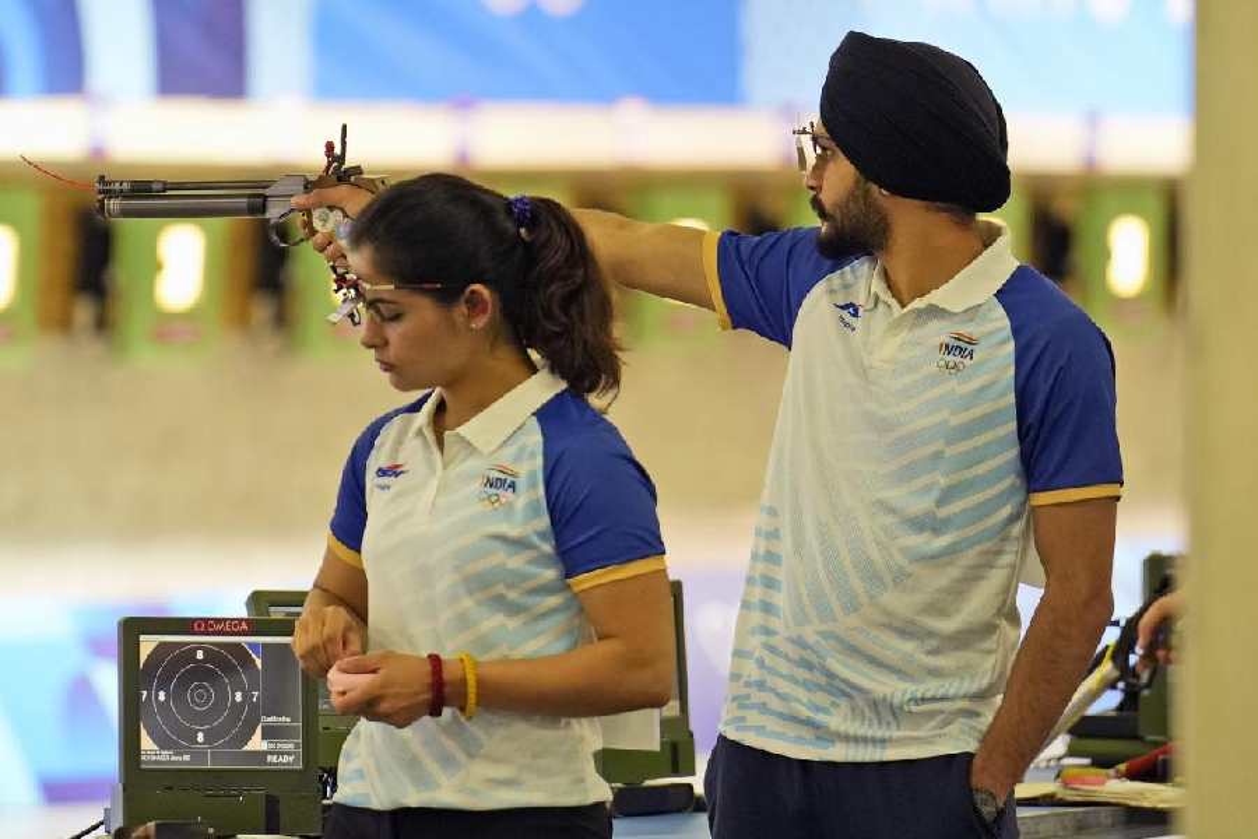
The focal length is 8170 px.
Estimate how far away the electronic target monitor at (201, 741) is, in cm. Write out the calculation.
Edges: (220, 616), (220, 837)
Physical size ≈ 27.2 cm
Apparent size = 837 - 616 = 221 px
Distance = focal length · physical size / apparent size = 8170 · 27.2 / 221 = 1005.5 cm
